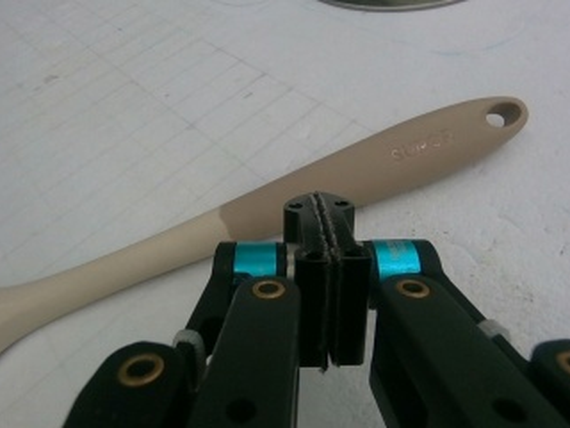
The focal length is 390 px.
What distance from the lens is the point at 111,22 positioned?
0.26 meters

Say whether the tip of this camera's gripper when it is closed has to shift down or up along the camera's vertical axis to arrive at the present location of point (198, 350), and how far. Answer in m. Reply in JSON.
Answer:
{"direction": "down", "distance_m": 0.017}

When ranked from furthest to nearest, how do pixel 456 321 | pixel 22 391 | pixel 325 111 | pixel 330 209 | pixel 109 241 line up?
pixel 325 111, pixel 109 241, pixel 22 391, pixel 330 209, pixel 456 321

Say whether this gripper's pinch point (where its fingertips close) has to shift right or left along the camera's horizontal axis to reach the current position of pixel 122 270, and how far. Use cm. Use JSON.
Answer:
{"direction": "left", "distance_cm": 6.3}

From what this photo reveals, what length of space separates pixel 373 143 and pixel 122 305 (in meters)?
0.10

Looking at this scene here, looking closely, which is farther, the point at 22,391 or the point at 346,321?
the point at 22,391

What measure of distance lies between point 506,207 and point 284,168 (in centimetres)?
8.2

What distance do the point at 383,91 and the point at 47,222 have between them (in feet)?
0.52

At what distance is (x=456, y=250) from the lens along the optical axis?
12.8 cm

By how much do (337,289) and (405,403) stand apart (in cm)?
2.2

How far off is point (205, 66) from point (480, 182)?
0.15 m

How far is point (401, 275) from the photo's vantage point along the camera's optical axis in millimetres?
71

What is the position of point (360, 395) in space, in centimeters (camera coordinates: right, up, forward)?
(2.1, -5.0, 10.7)

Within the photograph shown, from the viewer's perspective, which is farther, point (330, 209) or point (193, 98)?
point (193, 98)

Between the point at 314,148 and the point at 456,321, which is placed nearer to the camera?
the point at 456,321

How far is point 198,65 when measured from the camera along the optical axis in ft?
0.69

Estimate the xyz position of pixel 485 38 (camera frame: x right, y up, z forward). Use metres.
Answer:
(0.098, 0.086, 0.190)

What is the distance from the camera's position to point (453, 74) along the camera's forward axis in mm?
178

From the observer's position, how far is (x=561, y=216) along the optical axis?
5.10 inches

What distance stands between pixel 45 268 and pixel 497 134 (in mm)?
170

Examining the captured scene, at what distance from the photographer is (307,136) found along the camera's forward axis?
16.7 centimetres

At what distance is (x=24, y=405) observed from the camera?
0.12m

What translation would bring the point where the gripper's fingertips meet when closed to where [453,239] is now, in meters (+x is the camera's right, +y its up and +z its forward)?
(0.050, -0.002, 0.017)

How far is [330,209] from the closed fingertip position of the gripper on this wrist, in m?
0.03

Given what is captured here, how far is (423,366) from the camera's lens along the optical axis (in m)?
0.05

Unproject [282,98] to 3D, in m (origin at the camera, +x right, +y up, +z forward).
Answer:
(-0.001, 0.055, 0.184)

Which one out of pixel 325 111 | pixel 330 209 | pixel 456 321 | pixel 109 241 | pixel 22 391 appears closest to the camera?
pixel 456 321
